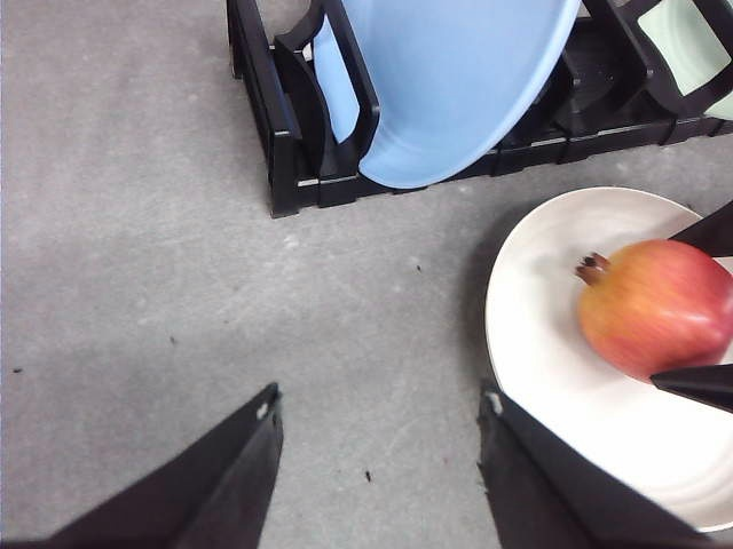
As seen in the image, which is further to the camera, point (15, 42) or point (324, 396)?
point (15, 42)

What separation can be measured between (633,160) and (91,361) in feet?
1.263

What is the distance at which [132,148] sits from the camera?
0.319 metres

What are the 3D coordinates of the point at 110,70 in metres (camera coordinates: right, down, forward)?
(-0.175, -0.132, 0.338)

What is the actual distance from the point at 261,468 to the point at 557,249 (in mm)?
284

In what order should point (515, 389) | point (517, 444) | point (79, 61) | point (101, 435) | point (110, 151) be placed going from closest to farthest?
point (517, 444) < point (101, 435) < point (515, 389) < point (110, 151) < point (79, 61)

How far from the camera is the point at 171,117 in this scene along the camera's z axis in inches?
13.12

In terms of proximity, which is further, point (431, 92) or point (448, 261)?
point (448, 261)

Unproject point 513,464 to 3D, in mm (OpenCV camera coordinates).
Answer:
(25, 36, 97)

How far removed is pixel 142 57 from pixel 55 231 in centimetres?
13.4

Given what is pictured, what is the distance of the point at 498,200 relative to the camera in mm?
359

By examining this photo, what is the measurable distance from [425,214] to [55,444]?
0.241 metres

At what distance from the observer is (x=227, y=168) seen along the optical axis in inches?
12.88

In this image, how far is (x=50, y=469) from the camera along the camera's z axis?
246mm

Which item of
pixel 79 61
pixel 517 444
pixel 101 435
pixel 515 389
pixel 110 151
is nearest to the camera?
pixel 517 444

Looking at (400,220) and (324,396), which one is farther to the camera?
(400,220)

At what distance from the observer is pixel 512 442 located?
0.319 feet

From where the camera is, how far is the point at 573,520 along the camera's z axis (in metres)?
0.075

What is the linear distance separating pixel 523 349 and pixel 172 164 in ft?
0.791

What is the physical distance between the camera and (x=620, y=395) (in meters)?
0.312

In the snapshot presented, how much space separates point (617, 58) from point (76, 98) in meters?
0.343

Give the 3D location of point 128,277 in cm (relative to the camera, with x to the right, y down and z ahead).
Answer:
(-13.9, 0.2, 28.9)

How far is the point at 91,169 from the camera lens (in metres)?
0.309
